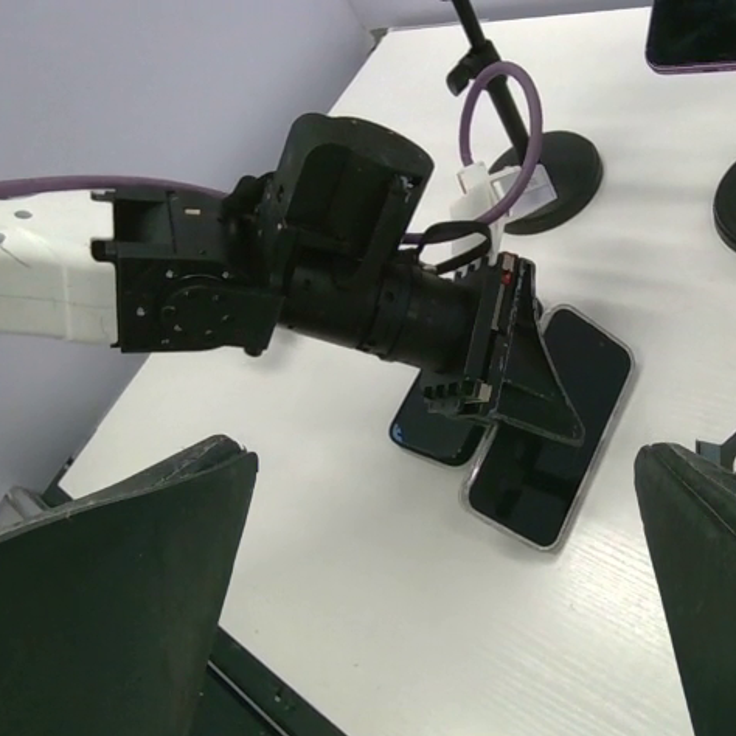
Question: How much further along its pointing direction must the tool tip go to reach the level of the dark phone seen at (x=441, y=438)? Report lengths in mm. Digits only.
Answer: 200

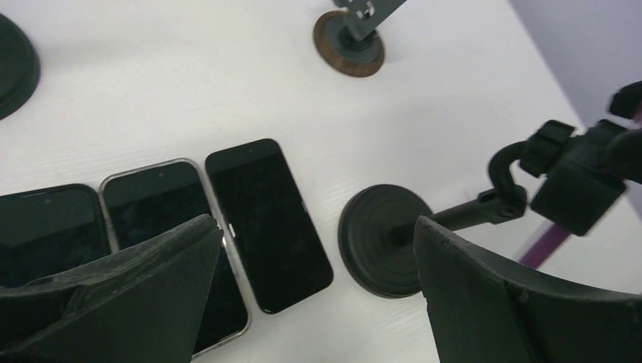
Question: How much further along its pointing direction must the tool tip go to reach the level of the slim black glossy phone seen at (x=152, y=197)? Report lengths in mm. Digits only.
Answer: 73

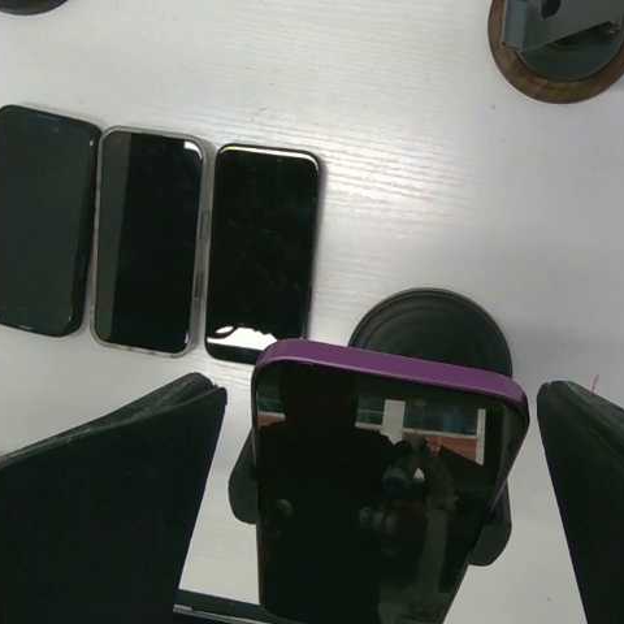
Question: How much further along its pointing direction must the tool tip go to reach the level of the black phone seen at (x=148, y=280)? Report lengths in mm. Digits only.
Answer: 179

